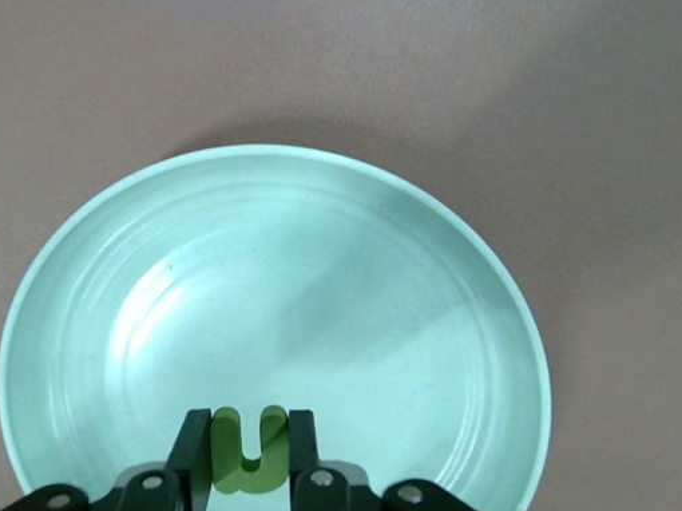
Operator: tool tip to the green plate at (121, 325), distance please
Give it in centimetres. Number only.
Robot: 7
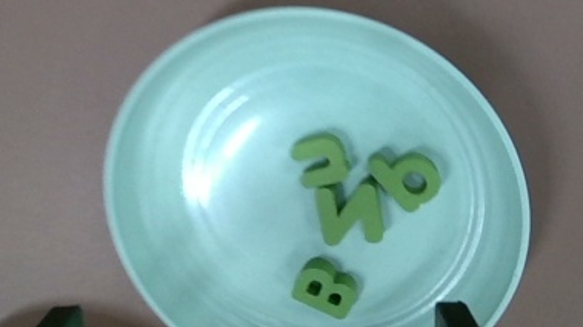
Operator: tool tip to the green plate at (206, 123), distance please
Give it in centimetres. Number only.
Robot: 13
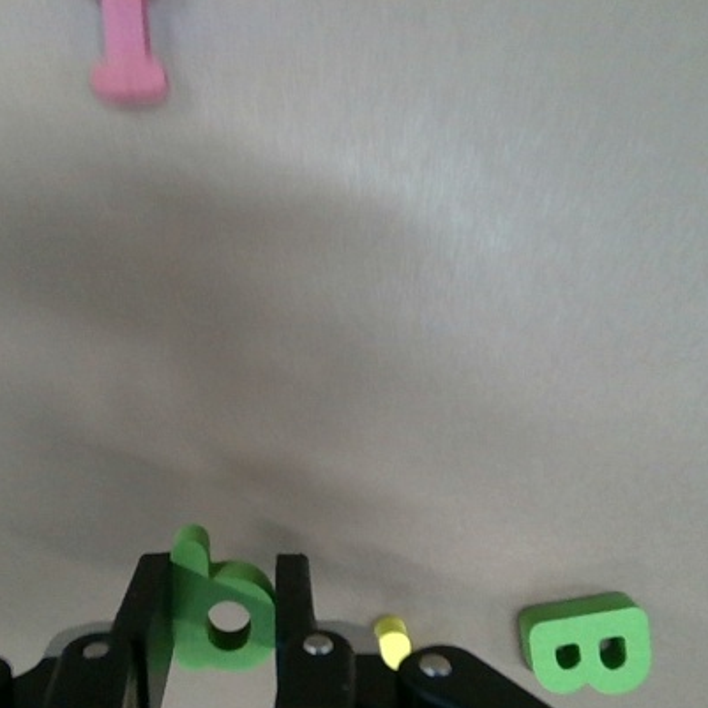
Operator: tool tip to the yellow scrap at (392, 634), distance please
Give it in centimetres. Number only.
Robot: 7
